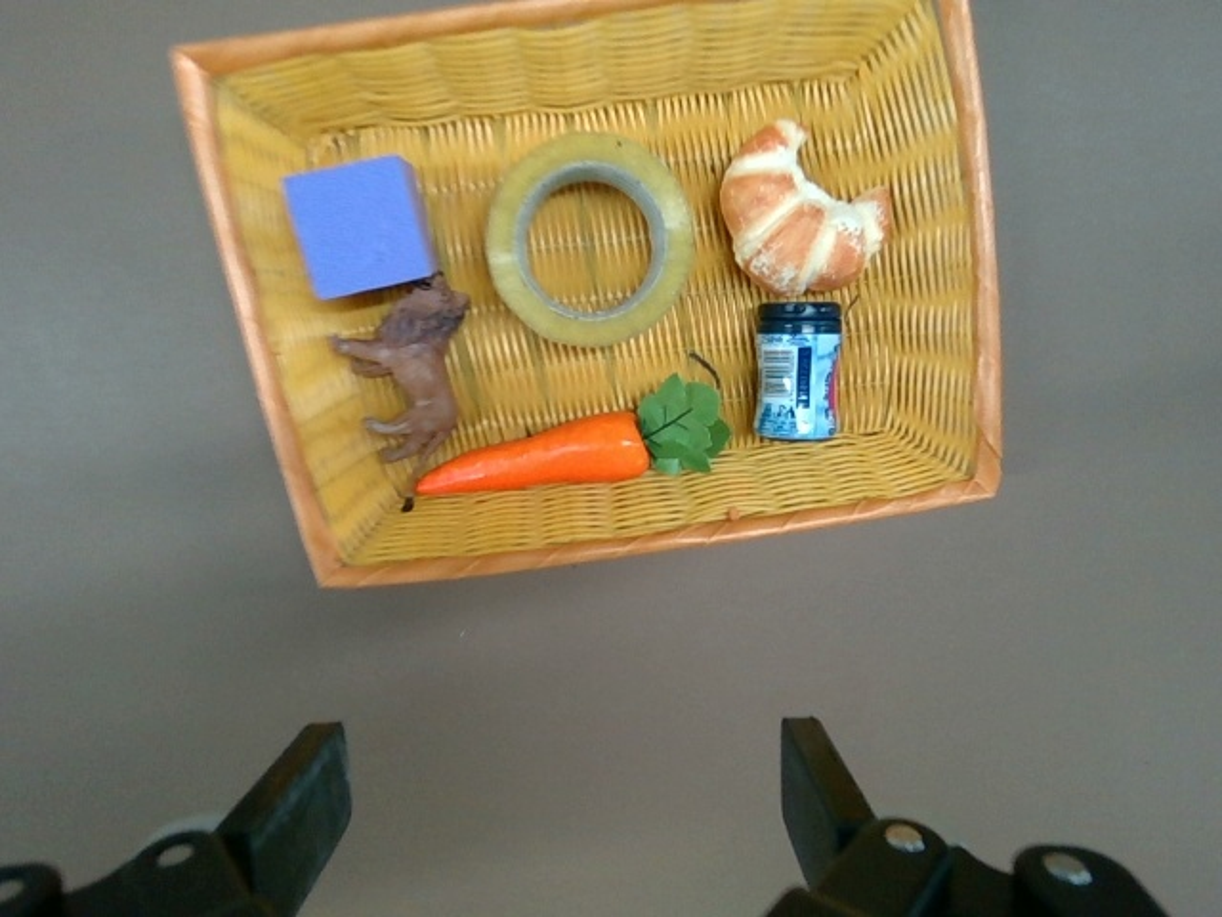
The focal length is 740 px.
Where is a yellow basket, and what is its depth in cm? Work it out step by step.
Pixel: (455, 90)
Edge pixels: (241, 323), (992, 219)
Size in pixels = √((992 - 241)² + (323 - 219)²) = 758 px
True size ≈ 39.6 cm
Distance = focal length · true size / size in pixels = 740 · 39.6 / 758 = 38.7 cm
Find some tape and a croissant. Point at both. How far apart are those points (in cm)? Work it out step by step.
Tape: pixel (566, 161), depth ≈ 38.5 cm
Croissant: pixel (804, 239), depth ≈ 40.0 cm
Offset across the image ≈ 13.4 cm
Depth offset = 40.0 - 38.5 = 1.5 cm
Straight-line distance = √(offset across the image² + depth offset²) = √(13.4² + 1.5²) = 13.5 cm
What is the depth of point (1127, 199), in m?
0.45
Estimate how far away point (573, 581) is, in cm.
48.3
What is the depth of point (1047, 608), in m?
0.50
